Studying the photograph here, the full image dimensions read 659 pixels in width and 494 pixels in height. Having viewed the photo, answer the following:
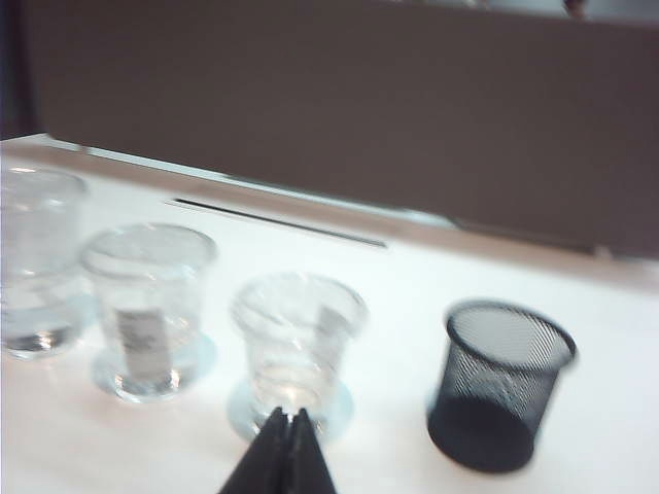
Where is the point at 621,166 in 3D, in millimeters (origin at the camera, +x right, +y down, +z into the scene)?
(410, -114, 674)

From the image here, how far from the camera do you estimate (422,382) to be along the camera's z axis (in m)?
0.42

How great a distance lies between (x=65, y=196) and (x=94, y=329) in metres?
0.14

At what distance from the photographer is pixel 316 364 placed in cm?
30.5

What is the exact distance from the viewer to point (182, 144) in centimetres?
89.4

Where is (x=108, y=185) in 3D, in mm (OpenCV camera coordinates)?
(-395, -104, 820)

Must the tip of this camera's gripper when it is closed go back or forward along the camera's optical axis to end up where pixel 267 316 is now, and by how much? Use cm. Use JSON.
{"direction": "forward", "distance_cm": 21.8}

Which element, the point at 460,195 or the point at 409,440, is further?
the point at 460,195

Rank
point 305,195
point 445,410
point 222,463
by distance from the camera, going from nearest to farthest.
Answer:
point 222,463 < point 445,410 < point 305,195

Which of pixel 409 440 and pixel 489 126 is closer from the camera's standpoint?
pixel 409 440

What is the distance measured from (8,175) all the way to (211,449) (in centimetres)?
28.1

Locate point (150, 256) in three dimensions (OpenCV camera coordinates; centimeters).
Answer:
(-13.5, 0.8, 34.3)

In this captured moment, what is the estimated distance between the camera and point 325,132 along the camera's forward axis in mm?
792

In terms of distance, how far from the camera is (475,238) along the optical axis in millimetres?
768

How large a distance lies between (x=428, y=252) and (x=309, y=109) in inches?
12.36

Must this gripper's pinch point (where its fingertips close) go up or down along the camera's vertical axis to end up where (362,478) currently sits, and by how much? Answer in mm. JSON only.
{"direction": "down", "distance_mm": 123}

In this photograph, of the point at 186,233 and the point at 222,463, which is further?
the point at 186,233

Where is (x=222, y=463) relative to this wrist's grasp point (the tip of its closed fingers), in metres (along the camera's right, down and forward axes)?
(-0.069, 0.113, 0.229)

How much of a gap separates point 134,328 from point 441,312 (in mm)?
334

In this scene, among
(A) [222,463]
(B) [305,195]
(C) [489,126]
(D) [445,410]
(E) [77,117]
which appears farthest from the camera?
(E) [77,117]

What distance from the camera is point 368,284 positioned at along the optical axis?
58.5 centimetres

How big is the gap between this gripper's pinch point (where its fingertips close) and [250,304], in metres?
0.23

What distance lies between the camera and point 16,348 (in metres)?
0.40

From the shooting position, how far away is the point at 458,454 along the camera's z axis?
34.2 centimetres

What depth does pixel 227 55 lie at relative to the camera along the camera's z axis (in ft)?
2.60

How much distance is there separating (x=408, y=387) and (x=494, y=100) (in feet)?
1.54

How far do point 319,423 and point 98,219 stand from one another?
51.0 centimetres
